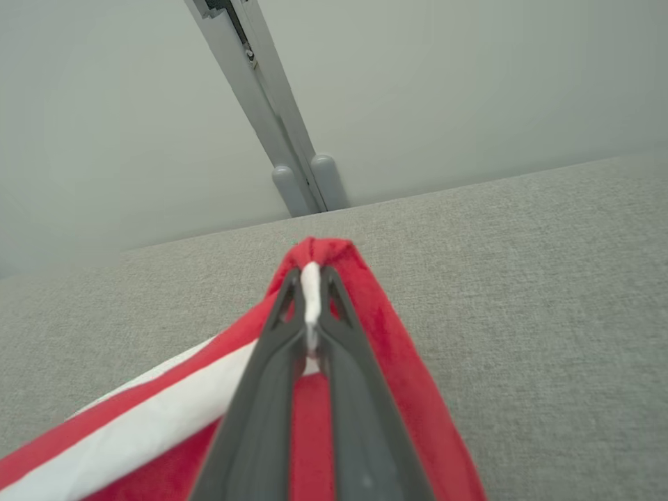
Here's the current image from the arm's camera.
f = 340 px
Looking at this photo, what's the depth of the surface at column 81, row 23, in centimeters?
39.4 centimeters
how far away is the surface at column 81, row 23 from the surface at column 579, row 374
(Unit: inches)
23.6 inches
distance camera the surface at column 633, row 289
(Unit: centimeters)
18.2 centimeters
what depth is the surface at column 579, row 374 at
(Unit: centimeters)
16.3 centimeters
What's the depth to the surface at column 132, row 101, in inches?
18.7 inches
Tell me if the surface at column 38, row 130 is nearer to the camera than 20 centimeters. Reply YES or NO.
NO
